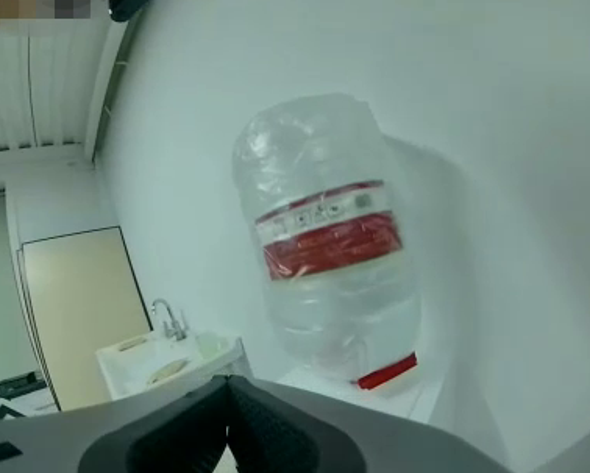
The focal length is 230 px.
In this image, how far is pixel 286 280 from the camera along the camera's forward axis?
32.4cm

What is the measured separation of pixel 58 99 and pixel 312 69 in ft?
7.194

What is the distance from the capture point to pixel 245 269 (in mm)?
761

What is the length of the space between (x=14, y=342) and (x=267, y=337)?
240.8 centimetres

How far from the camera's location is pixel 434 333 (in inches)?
16.98

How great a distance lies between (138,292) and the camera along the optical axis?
157.9cm

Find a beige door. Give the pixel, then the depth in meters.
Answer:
(78,314), 1.179 meters

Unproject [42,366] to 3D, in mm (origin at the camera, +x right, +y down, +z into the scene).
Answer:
(-1676, 898, 871)

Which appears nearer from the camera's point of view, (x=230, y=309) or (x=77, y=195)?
(x=230, y=309)

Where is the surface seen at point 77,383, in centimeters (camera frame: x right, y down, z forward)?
(-142.3, 101.4, 97.0)

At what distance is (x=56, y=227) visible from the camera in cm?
146.0

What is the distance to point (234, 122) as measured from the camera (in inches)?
27.33

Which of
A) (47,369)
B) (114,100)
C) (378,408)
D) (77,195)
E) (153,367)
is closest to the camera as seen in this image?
(378,408)

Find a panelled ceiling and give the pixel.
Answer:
[19, 80]

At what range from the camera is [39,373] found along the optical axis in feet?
3.718

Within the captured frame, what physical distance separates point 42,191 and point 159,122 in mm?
1816

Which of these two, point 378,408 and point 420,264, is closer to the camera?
point 378,408

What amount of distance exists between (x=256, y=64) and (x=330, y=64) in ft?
0.785

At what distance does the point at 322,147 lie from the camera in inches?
12.20
